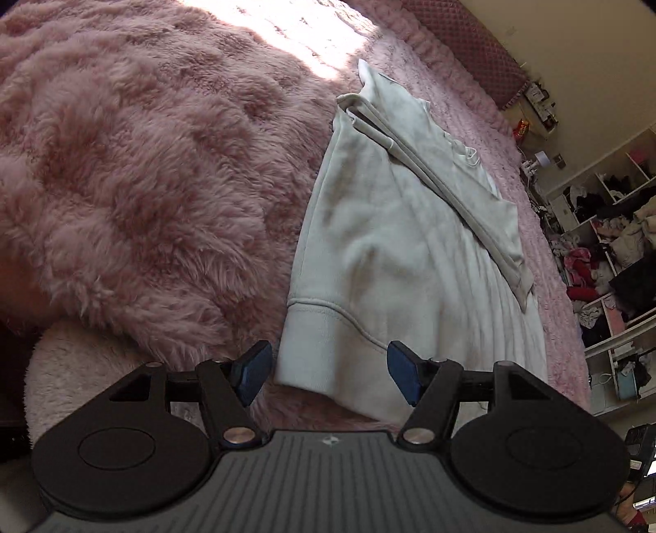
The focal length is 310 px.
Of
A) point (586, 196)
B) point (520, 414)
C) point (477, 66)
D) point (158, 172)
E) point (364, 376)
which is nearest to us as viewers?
point (520, 414)

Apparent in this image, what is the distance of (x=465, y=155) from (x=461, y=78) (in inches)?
53.62

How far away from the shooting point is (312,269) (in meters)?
0.18

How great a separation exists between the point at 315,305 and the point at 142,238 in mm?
100

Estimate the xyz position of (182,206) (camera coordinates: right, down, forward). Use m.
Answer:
(-0.074, -0.033, 0.139)

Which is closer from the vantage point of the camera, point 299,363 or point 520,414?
point 520,414

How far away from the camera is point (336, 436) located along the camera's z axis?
0.06 metres

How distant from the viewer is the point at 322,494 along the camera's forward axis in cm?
4.4

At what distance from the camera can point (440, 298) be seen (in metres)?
0.27

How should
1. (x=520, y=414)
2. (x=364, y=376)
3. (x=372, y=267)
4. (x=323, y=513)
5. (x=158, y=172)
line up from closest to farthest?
1. (x=323, y=513)
2. (x=520, y=414)
3. (x=158, y=172)
4. (x=364, y=376)
5. (x=372, y=267)

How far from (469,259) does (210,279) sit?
1.005 ft

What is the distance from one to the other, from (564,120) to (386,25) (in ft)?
6.33

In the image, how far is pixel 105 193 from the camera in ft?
0.40

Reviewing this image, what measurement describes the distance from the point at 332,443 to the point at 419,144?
1.467 feet

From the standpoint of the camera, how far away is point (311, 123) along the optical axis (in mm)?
238

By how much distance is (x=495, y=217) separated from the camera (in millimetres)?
538

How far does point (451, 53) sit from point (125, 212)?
223.6 cm

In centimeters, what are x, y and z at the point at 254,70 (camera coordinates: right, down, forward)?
(-6.7, -18.2, 22.6)

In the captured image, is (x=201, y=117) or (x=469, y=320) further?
(x=469, y=320)

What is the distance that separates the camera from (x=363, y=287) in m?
0.21

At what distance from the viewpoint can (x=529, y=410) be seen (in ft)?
0.20

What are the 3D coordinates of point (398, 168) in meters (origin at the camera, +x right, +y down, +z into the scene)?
(0.077, -0.118, 0.328)
